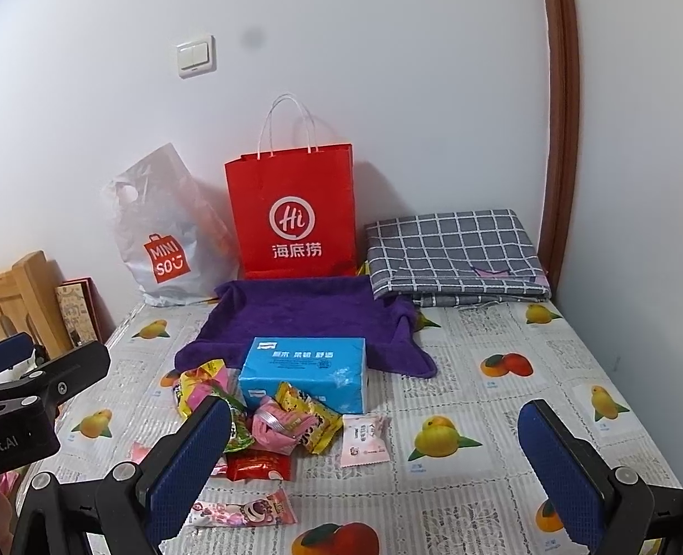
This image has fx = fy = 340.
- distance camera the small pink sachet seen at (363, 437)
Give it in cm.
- 35.0 centimetres
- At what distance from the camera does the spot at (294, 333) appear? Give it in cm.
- 56.1 centimetres
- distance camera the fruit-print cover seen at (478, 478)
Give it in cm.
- 29.6 centimetres
